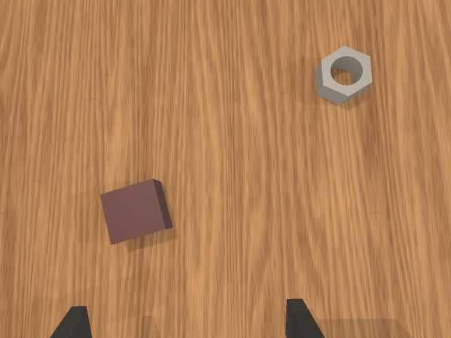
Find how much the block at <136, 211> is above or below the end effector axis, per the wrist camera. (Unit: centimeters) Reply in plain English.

The up/down offset of the block at <136, 211> from the tool axis, in the gripper's frame, is 2.7 cm up.

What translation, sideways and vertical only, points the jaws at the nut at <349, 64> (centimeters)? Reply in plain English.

To point right at the nut at <349, 64>, I need to shift 9.1 cm to the right and 10.6 cm up.

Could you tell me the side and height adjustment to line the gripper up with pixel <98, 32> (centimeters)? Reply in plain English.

To point right at pixel <98, 32>, I need to shift 6.5 cm to the left and 13.0 cm up.

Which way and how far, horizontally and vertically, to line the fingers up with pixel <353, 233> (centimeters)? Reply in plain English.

Lining the jaws up with pixel <353, 233> requires a translation of 9.0 cm to the right and 1.4 cm up.

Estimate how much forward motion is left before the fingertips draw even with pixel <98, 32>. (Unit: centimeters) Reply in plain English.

The forward offset of pixel <98, 32> from the gripper's fingertips along the tool axis is 11.8 cm.

